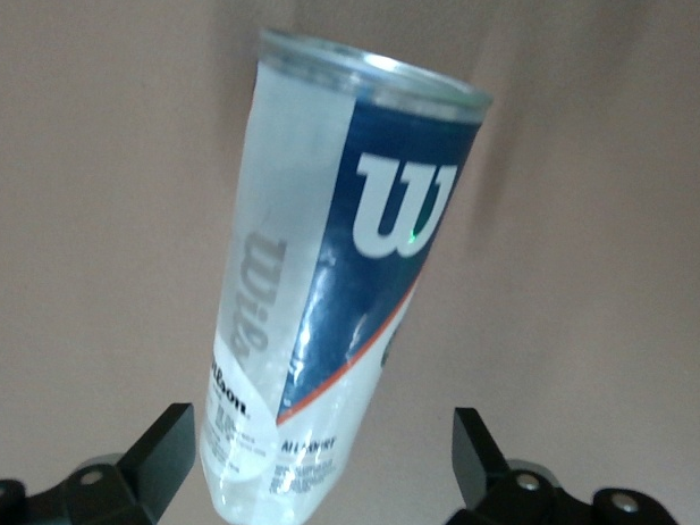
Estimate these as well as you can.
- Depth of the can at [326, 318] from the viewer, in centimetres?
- Roughly 14.4 centimetres from the viewpoint.
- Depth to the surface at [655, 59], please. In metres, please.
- Looks like 0.169 metres.
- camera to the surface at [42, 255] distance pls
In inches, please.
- Roughly 8.9 inches from the viewpoint.
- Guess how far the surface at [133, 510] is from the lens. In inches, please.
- Its depth is about 3.4 inches.
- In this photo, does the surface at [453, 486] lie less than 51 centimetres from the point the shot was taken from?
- Yes.
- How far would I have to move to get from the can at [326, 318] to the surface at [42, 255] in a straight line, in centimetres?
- approx 17.5 centimetres
